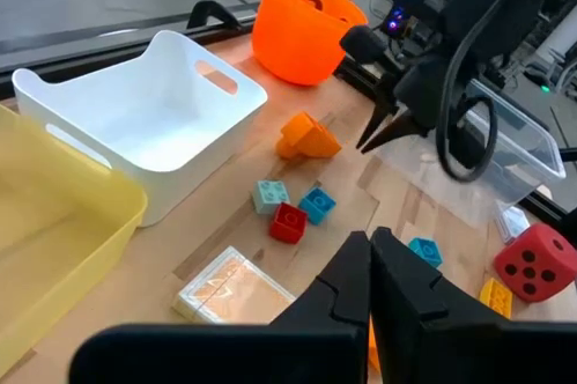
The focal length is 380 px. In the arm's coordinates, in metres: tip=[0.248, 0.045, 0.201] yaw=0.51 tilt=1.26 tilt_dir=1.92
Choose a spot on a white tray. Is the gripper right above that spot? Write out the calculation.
White tray: pixel (143, 113)
Where the gripper would land: below the picture
Error right in the picture ≈ -0.138 m
Error up in the picture ≈ 0.292 m
Picture right, in the arm's axes = (cos(yaw), sin(yaw)) = (cos(0.51), sin(0.51)) = (0.873, 0.488)
Picture up, in the arm's axes = (-sin(yaw), cos(yaw)) = (-0.488, 0.873)
Move = error right × picture right + error up × picture up = -0.138 × (0.873, 0.488) + 0.292 × (-0.488, 0.873) = (-0.263, 0.188) m
New position = tip + move = (0.248, 0.045) + (-0.263, 0.188) = (-0.015, 0.233) m
Distance to move = √((-0.263)² + 0.188²) = 0.323 m
Lined up (within 0.02 m)? 0.323 ≥ 0.02, so no
